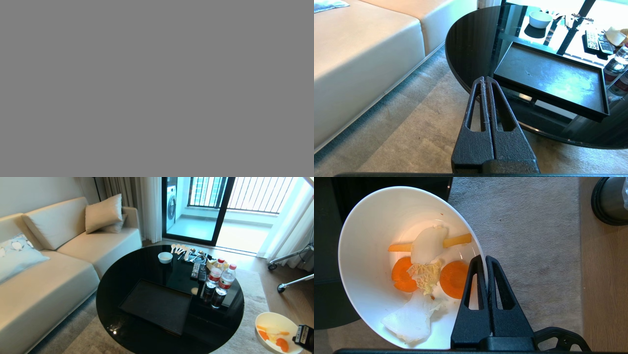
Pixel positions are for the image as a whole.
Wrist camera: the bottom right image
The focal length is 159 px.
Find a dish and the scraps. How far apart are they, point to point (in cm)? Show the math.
Dish: at (370, 250), depth ≈ 14.1 cm
Scraps: at (426, 270), depth ≈ 14.5 cm
Offset across the image ≈ 5.3 cm
Depth offset = 14.5 - 14.1 = 0.4 cm
Straight-line distance = sqrt(offset across the image^2 + depth offset^2) = sqrt(5.3^2 + 0.4^2) = 5.3 cm
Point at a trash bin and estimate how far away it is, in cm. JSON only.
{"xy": [611, 199], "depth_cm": 57.5}
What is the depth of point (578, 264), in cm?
69.5
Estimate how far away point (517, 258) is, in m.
0.734
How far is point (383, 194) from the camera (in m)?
0.108
